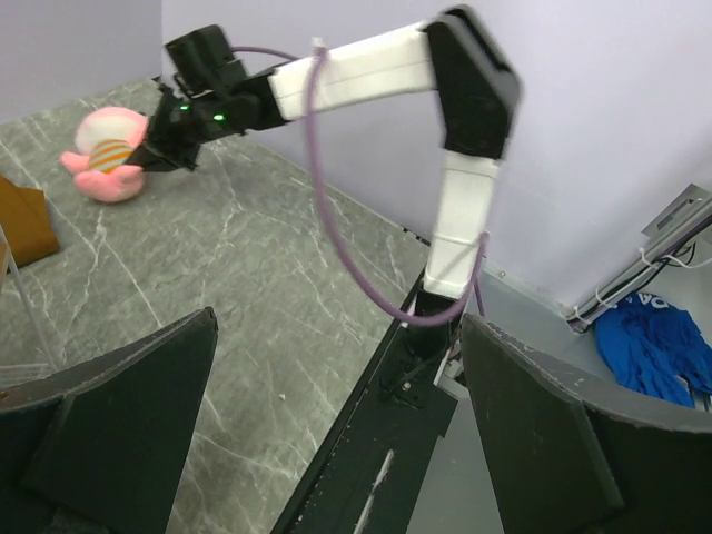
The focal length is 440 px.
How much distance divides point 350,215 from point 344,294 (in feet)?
0.65

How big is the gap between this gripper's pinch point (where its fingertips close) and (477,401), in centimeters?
5.2

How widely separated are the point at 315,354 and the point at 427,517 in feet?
0.81

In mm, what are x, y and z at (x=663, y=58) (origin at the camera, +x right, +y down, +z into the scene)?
(407, -278, 567)

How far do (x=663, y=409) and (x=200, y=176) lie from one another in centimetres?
79.3

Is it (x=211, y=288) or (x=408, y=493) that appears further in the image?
(x=211, y=288)

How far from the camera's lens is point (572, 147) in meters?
0.68

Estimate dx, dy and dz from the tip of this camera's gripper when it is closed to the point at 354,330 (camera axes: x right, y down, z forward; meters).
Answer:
(0.006, 0.074, 0.509)

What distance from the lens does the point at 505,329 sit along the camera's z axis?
767mm

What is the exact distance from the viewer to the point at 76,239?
0.60m

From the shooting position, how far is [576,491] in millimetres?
71

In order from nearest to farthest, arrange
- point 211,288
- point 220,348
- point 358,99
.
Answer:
point 358,99
point 220,348
point 211,288

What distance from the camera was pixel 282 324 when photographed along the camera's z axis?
62.4 cm

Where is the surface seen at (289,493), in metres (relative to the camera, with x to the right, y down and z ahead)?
(-0.072, 0.250, 0.484)

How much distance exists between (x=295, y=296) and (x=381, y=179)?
1.085ft

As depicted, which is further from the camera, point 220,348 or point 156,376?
point 220,348

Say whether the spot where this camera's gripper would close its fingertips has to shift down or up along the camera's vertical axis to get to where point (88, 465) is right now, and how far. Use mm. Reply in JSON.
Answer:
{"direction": "down", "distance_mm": 18}

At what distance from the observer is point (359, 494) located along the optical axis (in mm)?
504

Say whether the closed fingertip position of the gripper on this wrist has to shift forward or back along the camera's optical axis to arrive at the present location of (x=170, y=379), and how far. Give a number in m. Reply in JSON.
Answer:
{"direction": "back", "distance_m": 0.036}

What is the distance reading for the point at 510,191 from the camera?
2.517 feet

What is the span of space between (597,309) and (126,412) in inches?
33.76

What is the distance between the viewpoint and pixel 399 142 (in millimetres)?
802

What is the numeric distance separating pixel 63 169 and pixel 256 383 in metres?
0.47

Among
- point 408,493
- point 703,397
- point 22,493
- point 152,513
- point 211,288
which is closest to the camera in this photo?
point 22,493

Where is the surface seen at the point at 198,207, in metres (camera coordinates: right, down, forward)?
(-0.258, -0.103, 0.719)

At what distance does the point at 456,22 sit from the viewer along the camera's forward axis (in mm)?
368

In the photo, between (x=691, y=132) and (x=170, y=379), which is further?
(x=691, y=132)
